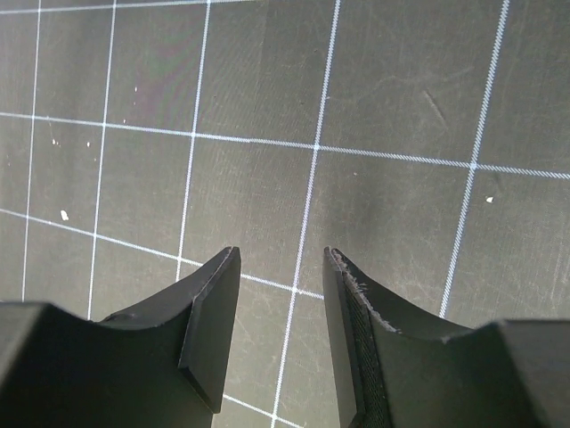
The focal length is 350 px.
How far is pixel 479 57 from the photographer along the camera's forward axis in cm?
21.3

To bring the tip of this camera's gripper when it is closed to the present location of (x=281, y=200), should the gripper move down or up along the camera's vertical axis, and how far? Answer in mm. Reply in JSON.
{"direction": "up", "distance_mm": 28}

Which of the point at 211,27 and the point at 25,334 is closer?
the point at 25,334

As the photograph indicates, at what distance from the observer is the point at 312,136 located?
0.26 m

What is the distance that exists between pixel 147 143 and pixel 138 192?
1.80 inches

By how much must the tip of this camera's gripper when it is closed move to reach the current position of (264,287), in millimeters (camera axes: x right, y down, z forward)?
(-14, 41, 128)

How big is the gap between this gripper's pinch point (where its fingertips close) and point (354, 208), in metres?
0.11

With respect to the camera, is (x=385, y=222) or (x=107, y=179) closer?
(x=385, y=222)

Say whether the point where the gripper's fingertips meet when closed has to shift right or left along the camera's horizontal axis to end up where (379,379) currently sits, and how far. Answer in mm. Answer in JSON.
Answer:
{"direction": "right", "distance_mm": 20}

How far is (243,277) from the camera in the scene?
0.28 m

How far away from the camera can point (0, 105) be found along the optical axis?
387 millimetres

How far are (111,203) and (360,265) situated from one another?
241 mm

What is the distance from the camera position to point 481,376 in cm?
3.8

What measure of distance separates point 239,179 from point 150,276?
12.8 cm

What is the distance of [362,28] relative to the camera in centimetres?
23.8

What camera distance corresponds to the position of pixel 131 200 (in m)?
0.32

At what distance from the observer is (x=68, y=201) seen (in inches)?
14.03

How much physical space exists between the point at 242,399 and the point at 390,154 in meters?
0.23

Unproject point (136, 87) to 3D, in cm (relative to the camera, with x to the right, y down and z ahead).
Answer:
(-13.6, -11.4, 31.4)

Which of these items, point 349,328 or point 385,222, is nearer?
point 349,328

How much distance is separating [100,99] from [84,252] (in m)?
0.15

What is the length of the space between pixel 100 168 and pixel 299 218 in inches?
8.27

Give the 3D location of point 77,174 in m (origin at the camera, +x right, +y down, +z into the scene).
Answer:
(-0.210, -0.040, 0.348)

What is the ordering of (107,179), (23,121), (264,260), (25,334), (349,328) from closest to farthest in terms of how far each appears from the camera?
(25,334) → (349,328) → (264,260) → (107,179) → (23,121)

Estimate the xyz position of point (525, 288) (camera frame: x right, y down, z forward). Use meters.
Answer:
(0.147, 0.046, 0.212)

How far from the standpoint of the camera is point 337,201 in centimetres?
25.2

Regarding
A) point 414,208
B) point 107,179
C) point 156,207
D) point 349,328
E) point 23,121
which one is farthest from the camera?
point 23,121
